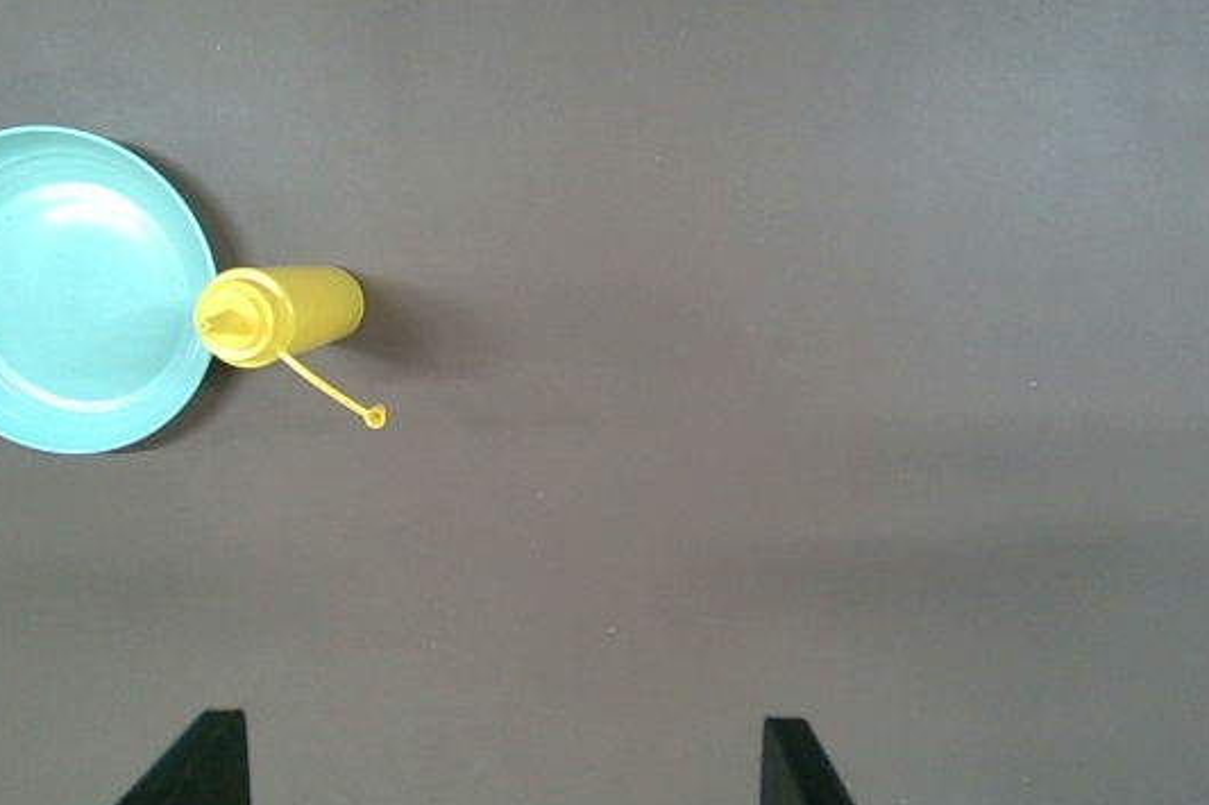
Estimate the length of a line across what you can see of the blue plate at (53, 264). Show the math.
Real size ≈ 19.7 cm
Edge pixels: (41, 449), (65, 130)
Size in pixels = √((65 − 41)² + (449 − 130)²) = 320 px
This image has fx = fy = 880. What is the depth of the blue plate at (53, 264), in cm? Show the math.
Distance = focal length × real size ÷ size in pixels = 880 × 19.7 ÷ 320 = 54.2 cm
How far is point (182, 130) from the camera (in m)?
0.54
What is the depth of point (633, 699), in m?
0.60
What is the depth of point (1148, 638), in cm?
58.8
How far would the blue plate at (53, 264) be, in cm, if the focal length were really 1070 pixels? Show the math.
Distance = focal length × real size ÷ size in pixels = 1070 × 19.7 ÷ 320 = 65.9 cm
